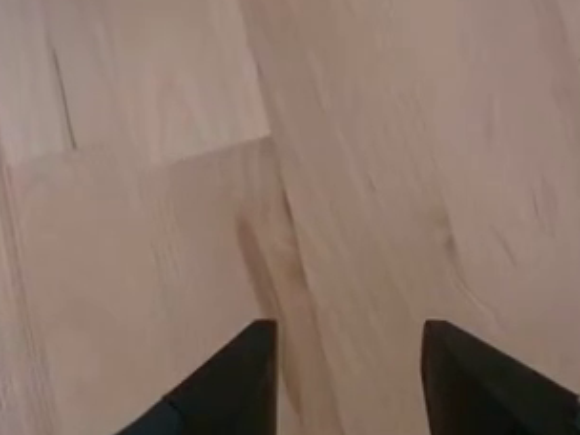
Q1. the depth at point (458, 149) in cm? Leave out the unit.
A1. 18.8

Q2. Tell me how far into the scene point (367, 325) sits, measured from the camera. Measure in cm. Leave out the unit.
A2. 18.9

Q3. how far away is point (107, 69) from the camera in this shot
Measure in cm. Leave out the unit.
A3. 21.2

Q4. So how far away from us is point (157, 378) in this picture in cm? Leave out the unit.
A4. 20.1

